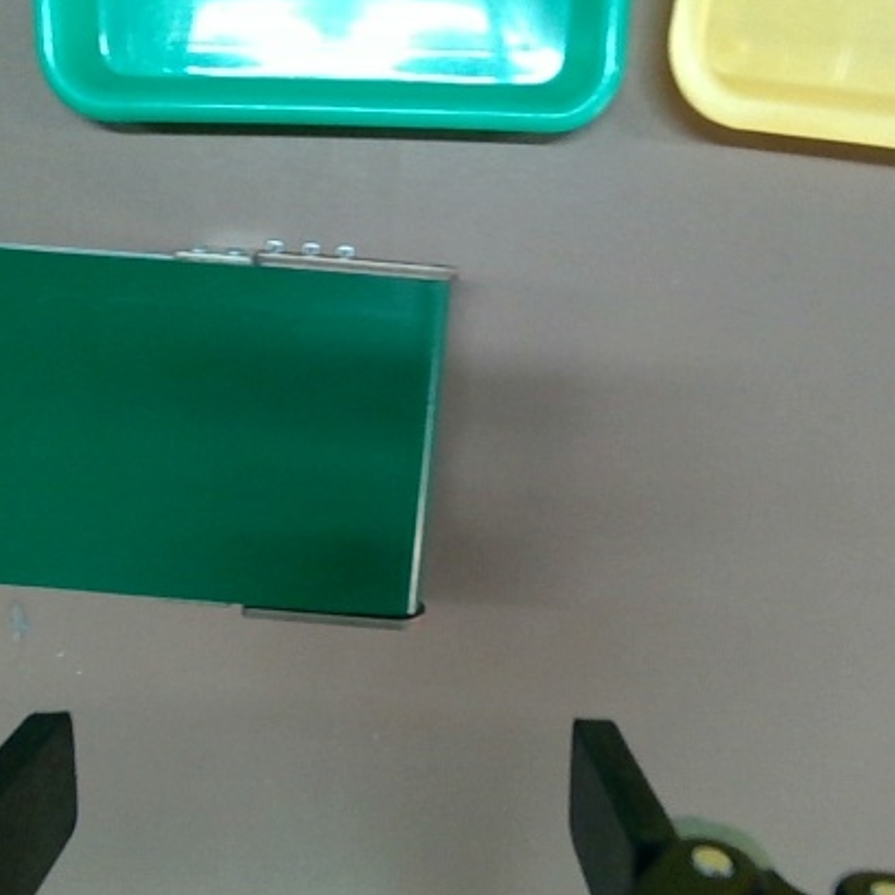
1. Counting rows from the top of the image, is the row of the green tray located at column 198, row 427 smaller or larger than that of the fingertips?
The row number is smaller for the green tray located at column 198, row 427.
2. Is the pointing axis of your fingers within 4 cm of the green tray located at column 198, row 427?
No.
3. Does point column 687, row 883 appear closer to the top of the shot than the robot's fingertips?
No.
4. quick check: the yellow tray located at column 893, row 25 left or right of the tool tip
Right, no doubt.
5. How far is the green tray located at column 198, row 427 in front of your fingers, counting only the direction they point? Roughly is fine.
About 8 in along the axis.
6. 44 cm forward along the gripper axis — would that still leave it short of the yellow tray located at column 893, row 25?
No.
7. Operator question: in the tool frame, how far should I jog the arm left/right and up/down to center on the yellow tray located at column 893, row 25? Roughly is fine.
Move the gripper 9 in right and 8 in up.
